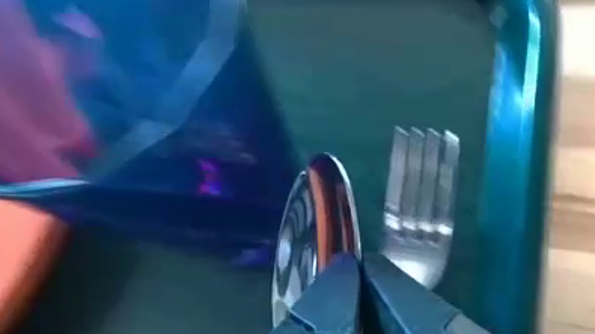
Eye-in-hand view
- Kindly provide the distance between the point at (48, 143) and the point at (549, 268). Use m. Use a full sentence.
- The real-world distance between the point at (48, 143) and the point at (549, 268) is approximately 0.187 meters.
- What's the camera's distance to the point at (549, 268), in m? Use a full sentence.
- The estimated depth of the point at (549, 268) from the camera is 0.182 meters.
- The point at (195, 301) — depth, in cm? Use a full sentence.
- From the viewpoint of this photo, the point at (195, 301) is 21.7 centimeters away.
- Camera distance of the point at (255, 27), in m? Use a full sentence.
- From the lens, the point at (255, 27) is about 0.281 meters away.
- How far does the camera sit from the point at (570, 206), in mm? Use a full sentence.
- The point at (570, 206) is at a depth of 190 millimeters.
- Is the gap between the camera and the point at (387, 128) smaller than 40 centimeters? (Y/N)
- Y
